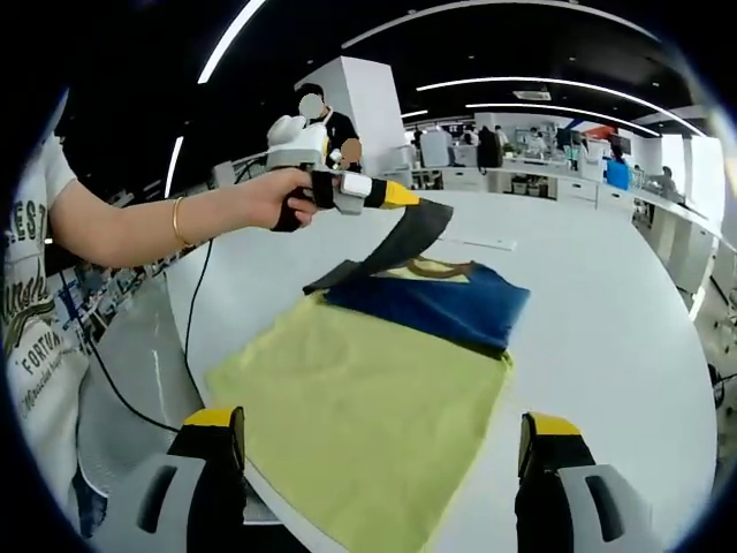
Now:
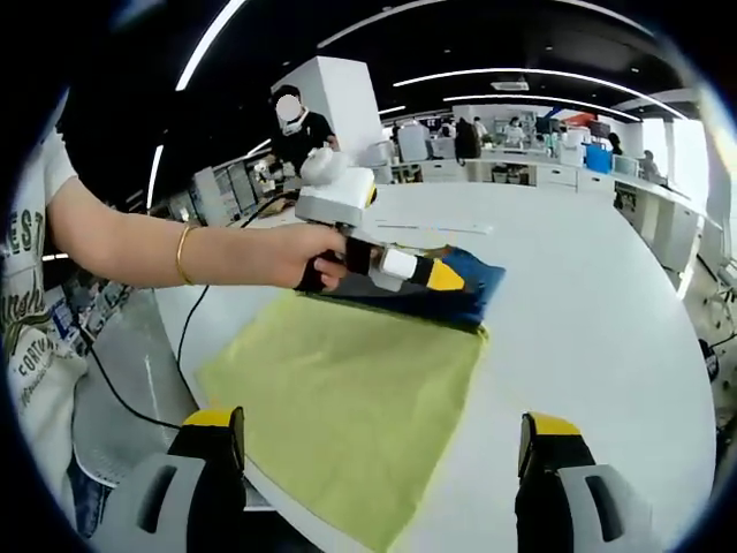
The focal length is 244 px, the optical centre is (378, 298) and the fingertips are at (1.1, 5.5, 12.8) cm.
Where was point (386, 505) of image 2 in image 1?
[400, 530]
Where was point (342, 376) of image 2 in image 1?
[359, 389]
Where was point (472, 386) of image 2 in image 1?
[495, 415]
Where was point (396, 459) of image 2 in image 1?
[413, 484]
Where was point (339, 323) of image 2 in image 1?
[357, 335]
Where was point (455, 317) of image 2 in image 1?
[479, 341]
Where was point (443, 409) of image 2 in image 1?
[464, 435]
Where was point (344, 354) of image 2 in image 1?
[362, 367]
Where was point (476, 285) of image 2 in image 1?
[500, 307]
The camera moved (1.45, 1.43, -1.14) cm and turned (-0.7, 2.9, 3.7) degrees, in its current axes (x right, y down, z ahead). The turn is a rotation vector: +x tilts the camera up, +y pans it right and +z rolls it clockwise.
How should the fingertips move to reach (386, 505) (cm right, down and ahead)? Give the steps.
In image 1: (400, 530)
Lens distortion: too large to triangulate
Estimated depth ≈ 13.4 cm
Right of the camera ≈ 0.6 cm
Down from the camera ≈ 15.5 cm
Offset = (right, down, depth) − fingertips = (0.6, 15.5, 13.4) − (1.1, 5.5, 12.8) = (-0.5, 10.0, 0.6) cm
Would closing now pinch that exact spot? no
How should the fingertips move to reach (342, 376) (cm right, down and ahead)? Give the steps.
In image 1: (359, 389)
Lens distortion: too large to triangulate
Estimated depth ≈ 25.3 cm
Right of the camera ≈ -3.9 cm
Down from the camera ≈ 8.4 cm
Offset = (right, down, depth) − fingertips = (-3.9, 8.4, 25.3) − (1.1, 5.5, 12.8) = (-5.0, 2.9, 12.5) cm
Would closing now pinch that exact spot? no
